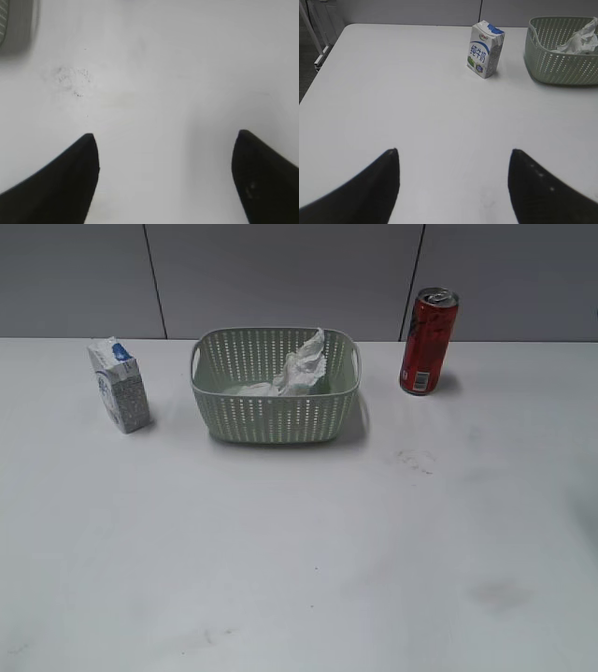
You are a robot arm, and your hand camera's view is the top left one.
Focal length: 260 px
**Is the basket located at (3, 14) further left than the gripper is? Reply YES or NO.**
YES.

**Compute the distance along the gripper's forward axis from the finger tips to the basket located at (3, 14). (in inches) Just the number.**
9.7

